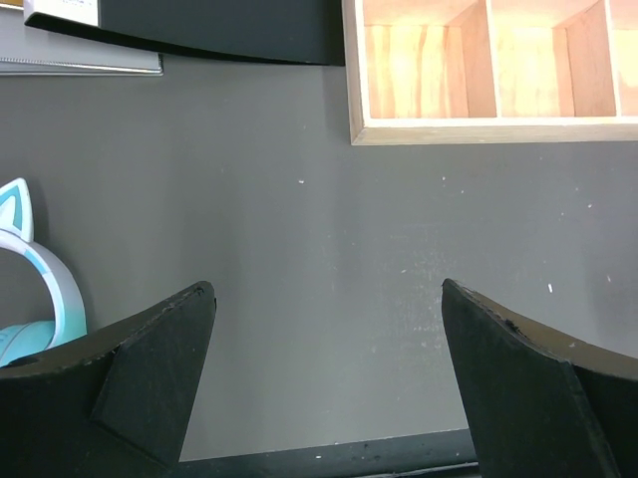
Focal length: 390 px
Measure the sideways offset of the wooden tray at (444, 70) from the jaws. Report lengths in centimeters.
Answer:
10.7 cm right
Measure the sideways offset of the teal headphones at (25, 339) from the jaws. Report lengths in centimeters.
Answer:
20.0 cm left
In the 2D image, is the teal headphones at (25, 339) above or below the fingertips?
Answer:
below
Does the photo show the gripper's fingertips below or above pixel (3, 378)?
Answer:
above
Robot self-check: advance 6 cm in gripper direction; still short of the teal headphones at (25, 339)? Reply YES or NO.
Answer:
NO
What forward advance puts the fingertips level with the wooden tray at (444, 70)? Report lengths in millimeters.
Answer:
approx. 269 mm
